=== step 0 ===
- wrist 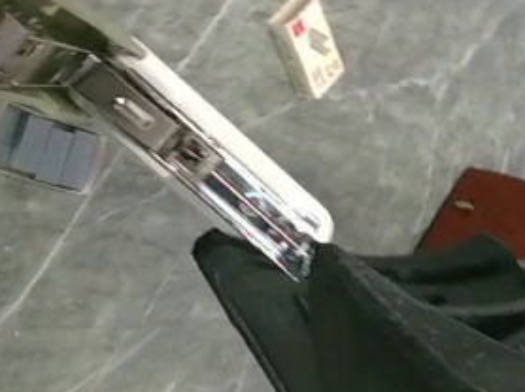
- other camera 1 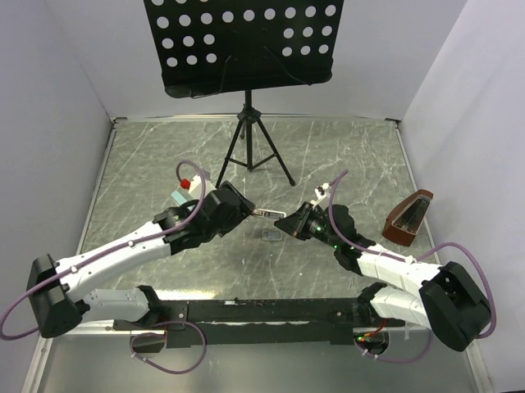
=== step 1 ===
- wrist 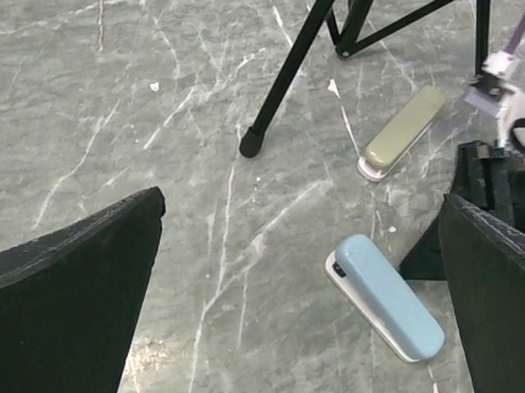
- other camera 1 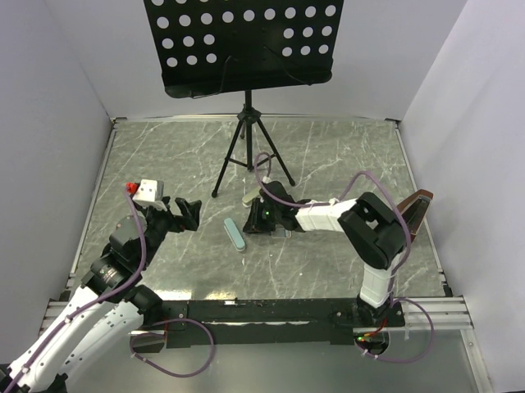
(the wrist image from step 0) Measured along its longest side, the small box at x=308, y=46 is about 2.3 inches.
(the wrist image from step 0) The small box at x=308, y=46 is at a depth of 16.7 inches.
